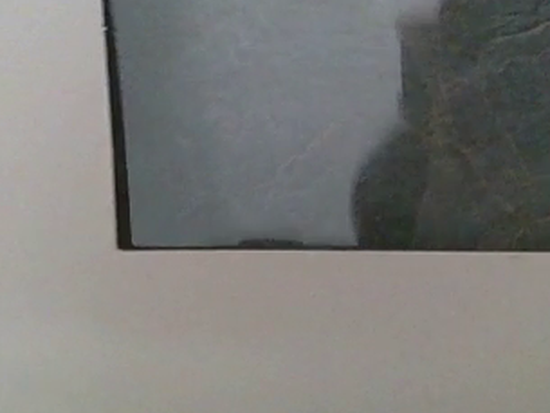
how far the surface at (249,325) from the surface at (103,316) 24 mm
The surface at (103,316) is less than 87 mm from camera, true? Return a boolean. false
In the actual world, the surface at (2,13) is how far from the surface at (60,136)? 22 mm
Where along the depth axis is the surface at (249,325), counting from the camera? 109 mm
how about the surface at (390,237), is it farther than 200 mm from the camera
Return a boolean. false
